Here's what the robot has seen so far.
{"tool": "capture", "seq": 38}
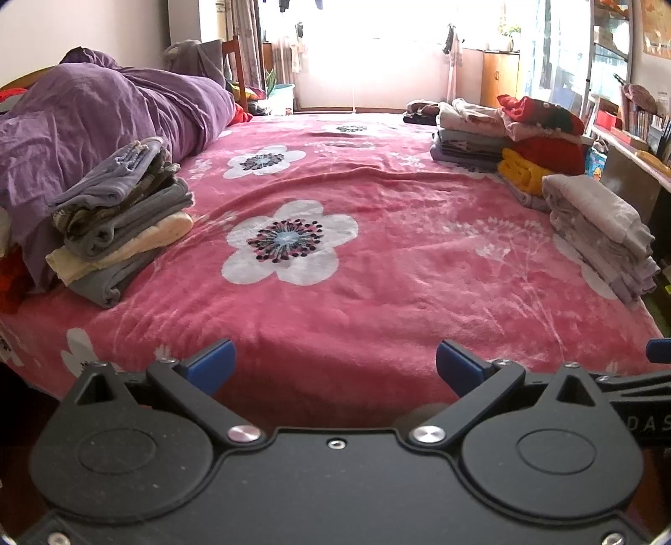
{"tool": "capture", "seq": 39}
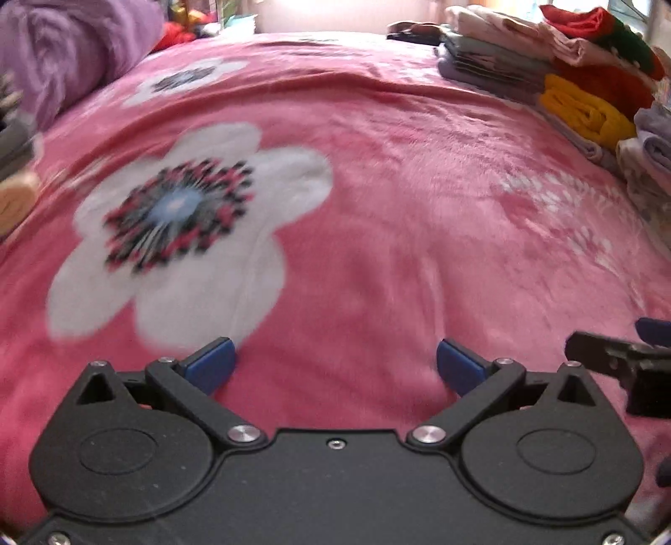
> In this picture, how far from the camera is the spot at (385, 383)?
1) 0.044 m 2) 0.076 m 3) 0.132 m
3)
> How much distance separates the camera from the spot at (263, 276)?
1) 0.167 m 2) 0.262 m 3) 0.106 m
1)
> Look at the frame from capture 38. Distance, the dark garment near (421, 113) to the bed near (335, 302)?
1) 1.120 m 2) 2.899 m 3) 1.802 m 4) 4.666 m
1)
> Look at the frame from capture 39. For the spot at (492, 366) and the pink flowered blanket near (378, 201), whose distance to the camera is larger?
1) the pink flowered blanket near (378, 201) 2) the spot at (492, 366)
1)
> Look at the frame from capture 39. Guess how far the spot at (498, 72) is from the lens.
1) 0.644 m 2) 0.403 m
2)
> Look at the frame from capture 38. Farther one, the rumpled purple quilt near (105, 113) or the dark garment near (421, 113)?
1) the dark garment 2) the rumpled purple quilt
1)
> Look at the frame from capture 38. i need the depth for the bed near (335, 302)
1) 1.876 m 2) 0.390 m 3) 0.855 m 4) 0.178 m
2)
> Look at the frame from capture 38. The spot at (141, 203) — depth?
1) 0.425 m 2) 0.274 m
1)
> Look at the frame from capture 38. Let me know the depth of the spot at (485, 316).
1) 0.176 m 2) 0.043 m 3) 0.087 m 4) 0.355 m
4)
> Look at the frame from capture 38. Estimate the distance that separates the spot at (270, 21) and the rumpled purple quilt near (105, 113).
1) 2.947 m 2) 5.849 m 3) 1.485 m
1)
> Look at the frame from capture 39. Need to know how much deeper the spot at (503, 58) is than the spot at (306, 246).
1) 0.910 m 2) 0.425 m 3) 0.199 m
3)
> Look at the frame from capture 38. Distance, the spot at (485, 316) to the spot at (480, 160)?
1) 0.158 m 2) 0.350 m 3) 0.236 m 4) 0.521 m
4)
